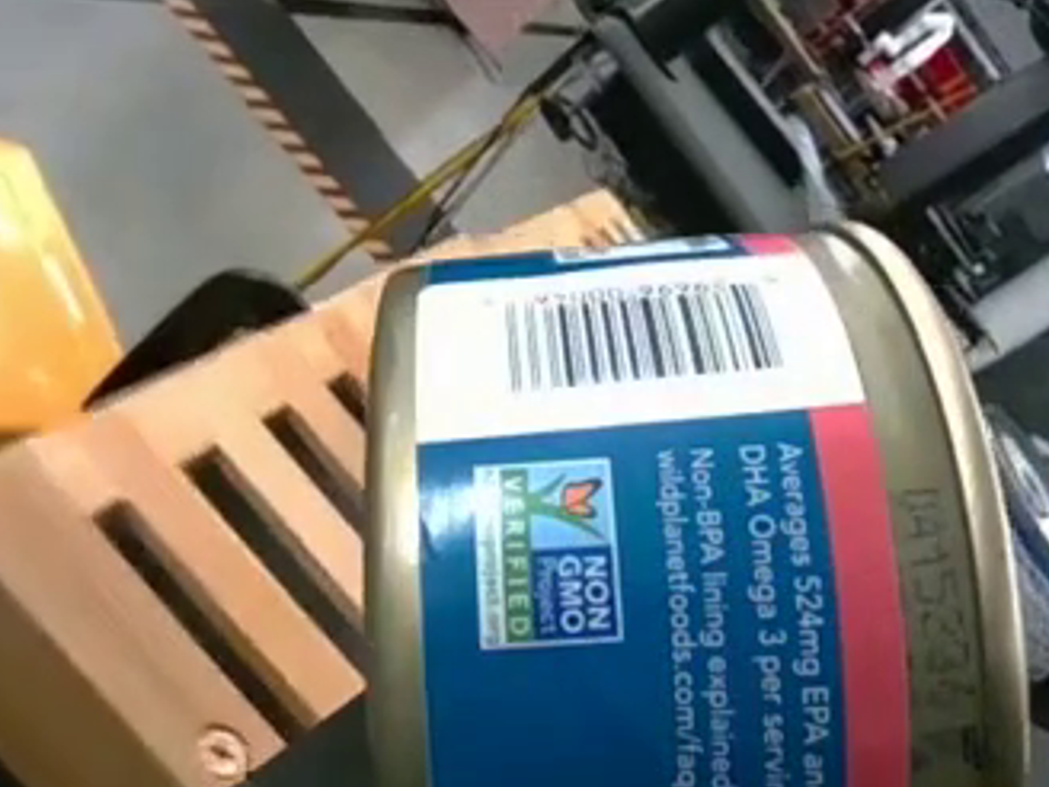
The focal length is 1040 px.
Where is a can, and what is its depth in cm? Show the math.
Pixel: (698, 683)
Endpoints: (374, 655), (1017, 641)
Span in the image = sqrt((1017 - 374)^2 + (655 - 641)^2) = 643 px
Actual span ≈ 4.5 cm
Distance = focal length * actual span / span in the image = 1040 * 4.5 / 643 = 7.3 cm
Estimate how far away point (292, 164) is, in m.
2.285
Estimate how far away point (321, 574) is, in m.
0.201
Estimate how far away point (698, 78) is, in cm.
102.2
